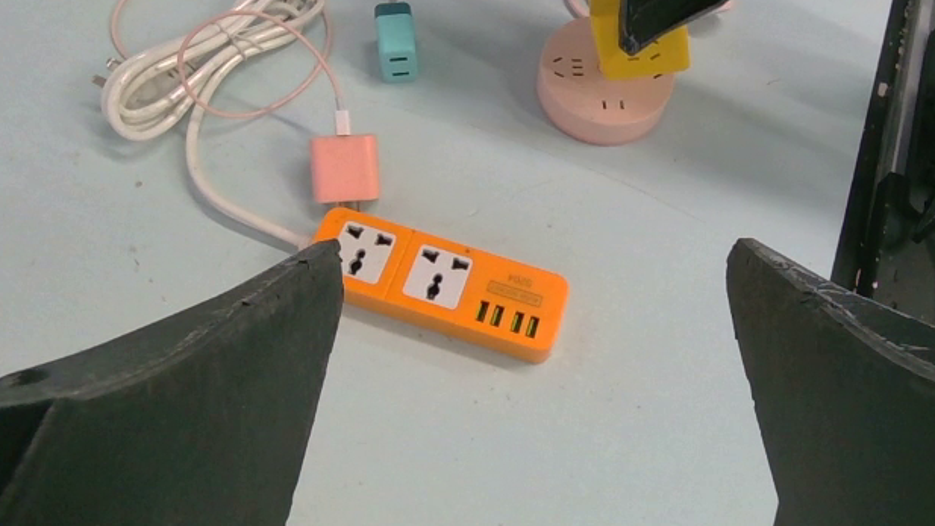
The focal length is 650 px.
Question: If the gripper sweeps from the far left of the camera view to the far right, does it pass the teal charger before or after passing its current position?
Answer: Before.

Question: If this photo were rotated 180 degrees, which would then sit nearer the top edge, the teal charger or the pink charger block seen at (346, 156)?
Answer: The pink charger block.

